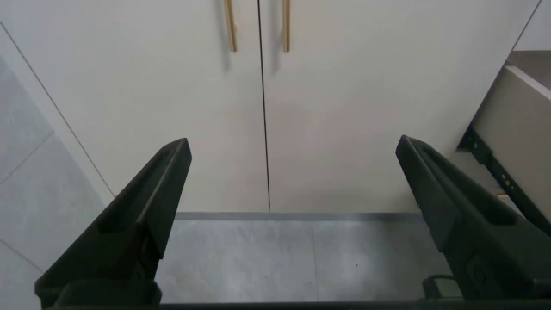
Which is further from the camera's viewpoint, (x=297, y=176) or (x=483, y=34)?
(x=297, y=176)

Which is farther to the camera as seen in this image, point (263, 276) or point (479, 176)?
point (263, 276)

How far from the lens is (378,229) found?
0.81 m

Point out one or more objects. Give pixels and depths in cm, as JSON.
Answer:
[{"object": "double cabinet doors", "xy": [262, 102], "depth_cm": 48.1}]

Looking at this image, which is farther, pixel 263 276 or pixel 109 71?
pixel 263 276

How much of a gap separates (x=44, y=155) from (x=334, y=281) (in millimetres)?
684

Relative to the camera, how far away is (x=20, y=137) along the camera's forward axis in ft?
1.52

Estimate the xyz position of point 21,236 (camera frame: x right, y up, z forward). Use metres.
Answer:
(-0.447, -0.139, 0.488)

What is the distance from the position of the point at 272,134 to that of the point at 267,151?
0.134ft

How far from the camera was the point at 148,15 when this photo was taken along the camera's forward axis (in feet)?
1.28

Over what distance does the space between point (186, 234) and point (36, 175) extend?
392mm

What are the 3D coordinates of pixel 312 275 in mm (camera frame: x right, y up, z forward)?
(95, -301, 718)

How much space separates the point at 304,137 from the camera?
0.53m

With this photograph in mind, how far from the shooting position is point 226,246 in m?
0.77

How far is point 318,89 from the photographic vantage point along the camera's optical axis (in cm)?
46.4

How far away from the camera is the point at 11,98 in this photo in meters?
0.45

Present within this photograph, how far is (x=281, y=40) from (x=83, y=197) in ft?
1.79

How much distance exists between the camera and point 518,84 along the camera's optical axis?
456 millimetres
